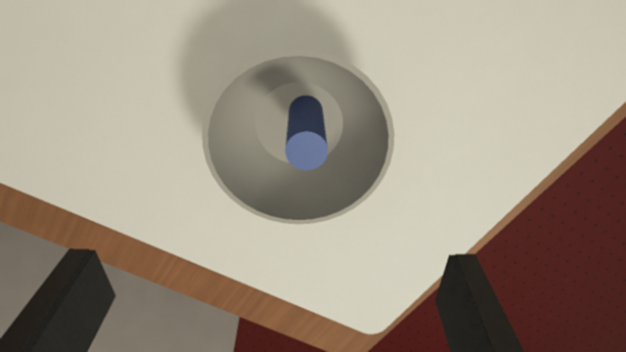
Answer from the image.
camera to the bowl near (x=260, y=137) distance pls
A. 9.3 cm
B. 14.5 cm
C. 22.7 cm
C
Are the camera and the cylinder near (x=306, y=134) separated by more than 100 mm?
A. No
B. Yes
B
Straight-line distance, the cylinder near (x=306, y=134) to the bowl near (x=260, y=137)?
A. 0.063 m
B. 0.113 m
A
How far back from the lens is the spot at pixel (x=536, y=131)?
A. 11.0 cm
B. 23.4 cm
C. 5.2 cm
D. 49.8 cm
B
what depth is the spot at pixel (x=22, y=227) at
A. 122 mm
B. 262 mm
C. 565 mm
B
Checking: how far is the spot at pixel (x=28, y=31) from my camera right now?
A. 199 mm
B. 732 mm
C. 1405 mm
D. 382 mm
A
